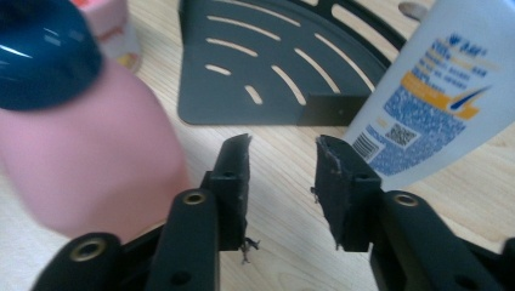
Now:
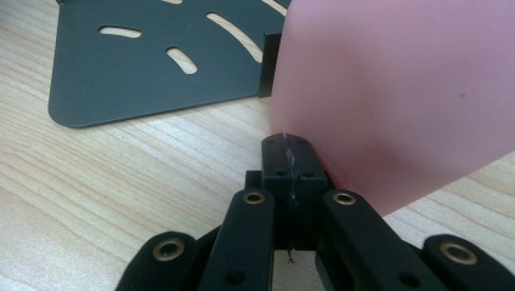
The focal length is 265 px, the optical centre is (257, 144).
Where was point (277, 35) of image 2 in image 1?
[319, 96]
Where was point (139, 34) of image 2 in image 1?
[228, 72]
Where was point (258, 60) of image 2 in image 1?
[300, 102]
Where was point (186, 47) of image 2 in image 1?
[257, 86]
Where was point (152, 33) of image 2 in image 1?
[237, 73]
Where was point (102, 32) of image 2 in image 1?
[207, 67]
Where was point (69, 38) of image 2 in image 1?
[188, 68]
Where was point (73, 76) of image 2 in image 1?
[190, 93]
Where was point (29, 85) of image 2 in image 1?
[165, 94]
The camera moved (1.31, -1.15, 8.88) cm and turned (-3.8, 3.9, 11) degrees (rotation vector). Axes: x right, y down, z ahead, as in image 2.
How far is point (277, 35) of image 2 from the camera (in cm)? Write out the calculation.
Same point in image 1: (319, 96)
Lens distortion: small
Corrected for the turn = (319, 96) rotated by (3.8, -3.9, -11) degrees = (289, 69)
Disparity in y = 69 - 35 = 34 px
Pixels from centre = 69 - 144 = -75 px
Depth = (focal length * move down - pixels from centre * move ahead) / disparity = (265 * (-1.15) - (-75) * 8.88) / 34 = (-304.75 - (-666)) / 34 = 361.25 / 34 = 10.6 cm
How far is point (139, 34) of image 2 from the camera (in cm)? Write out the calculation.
Same point in image 1: (228, 72)
Lens distortion: small
Corrected for the turn = (228, 72) rotated by (3.8, -3.9, -11) degrees = (194, 61)
Disparity in x = 194 - 139 = 55 px
Pixels from centre = 194 - 257 = -63 px
Depth = (focal length * move right - pixels from centre * move ahead) / disparity = (265 * 1.31 - (-63) * 8.88) / 55 = (347.15 - (-559.44)) / 55 = 906.59 / 55 = 16.5 cm
